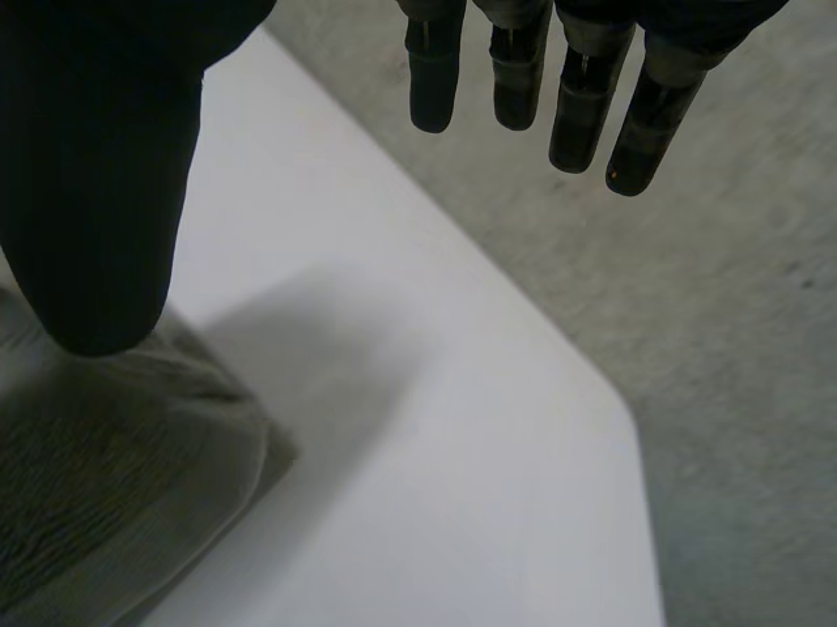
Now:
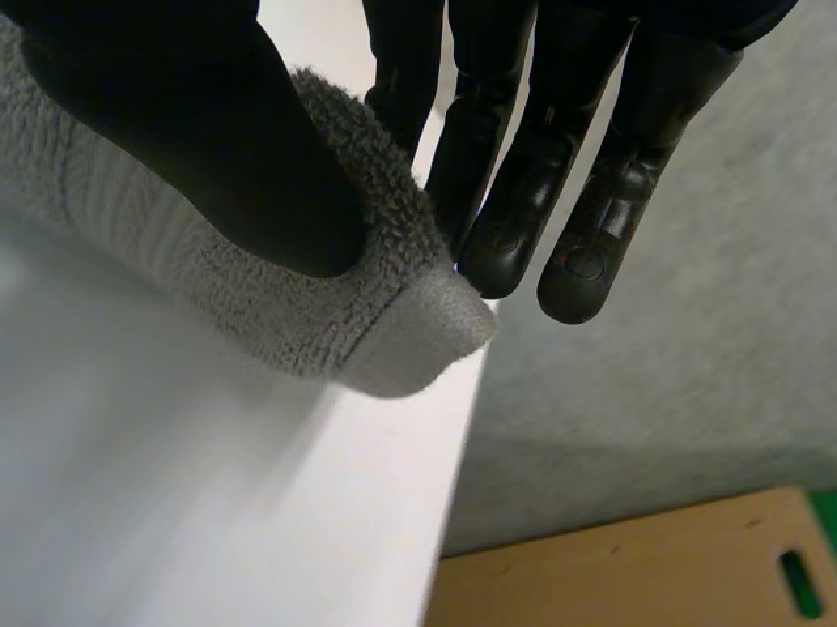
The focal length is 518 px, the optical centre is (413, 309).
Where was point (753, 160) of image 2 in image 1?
out of view
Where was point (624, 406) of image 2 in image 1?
[810, 606]
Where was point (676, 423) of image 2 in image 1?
out of view
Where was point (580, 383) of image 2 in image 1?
[741, 577]
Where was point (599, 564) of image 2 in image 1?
out of view
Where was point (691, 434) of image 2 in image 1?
out of view
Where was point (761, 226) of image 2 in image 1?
out of view
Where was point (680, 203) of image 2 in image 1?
[833, 361]
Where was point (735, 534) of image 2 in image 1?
out of view
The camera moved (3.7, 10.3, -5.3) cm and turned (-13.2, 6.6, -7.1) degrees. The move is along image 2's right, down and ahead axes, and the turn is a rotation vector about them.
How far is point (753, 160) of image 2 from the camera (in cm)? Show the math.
Same point in image 1: out of view, so can't triangulate
Estimated depth ≈ 56.0 cm
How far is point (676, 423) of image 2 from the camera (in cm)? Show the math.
Same point in image 1: out of view, so can't triangulate
Estimated depth ≈ 77.1 cm
